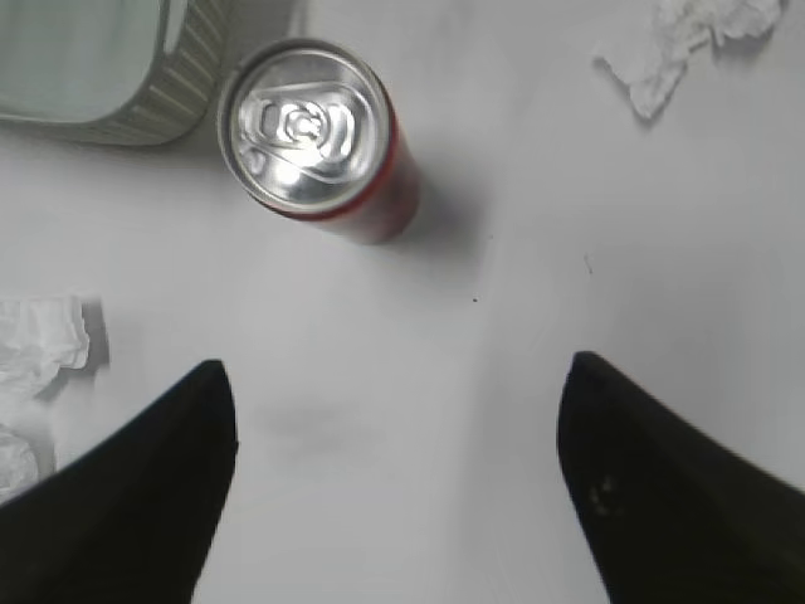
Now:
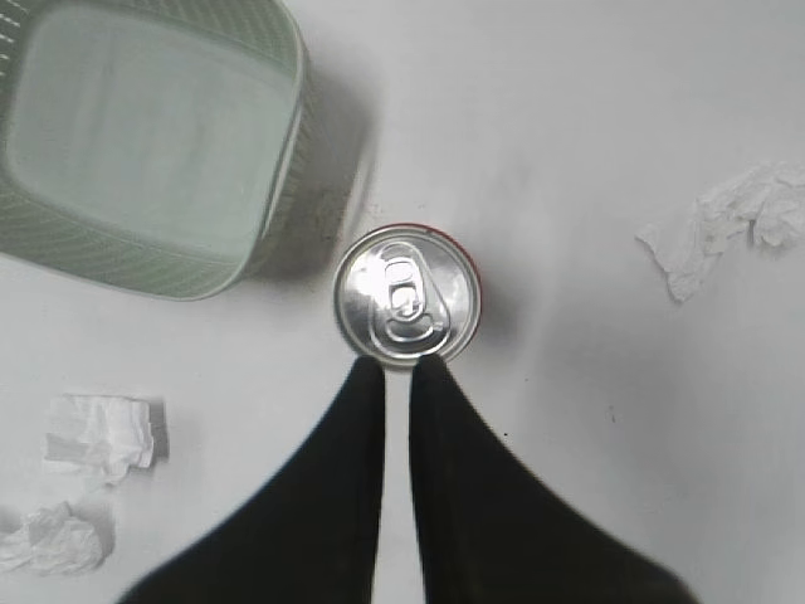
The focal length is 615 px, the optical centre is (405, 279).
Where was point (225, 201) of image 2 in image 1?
hidden
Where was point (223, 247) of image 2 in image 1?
hidden
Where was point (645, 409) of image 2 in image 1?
[623, 247]
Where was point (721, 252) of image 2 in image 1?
[685, 61]
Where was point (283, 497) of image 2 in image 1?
on the gripper
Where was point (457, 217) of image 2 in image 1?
[396, 61]
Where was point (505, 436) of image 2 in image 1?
[472, 295]
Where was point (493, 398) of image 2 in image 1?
[456, 255]
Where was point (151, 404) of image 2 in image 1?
[86, 303]
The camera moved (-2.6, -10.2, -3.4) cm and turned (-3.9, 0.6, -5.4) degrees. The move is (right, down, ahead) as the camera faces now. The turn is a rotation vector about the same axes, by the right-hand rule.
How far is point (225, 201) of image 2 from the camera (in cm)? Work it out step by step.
Same point in image 1: hidden, so can't triangulate
Depth ≈ 36.3 cm
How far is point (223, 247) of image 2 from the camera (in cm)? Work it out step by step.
Same point in image 1: hidden, so can't triangulate
Depth ≈ 36.4 cm
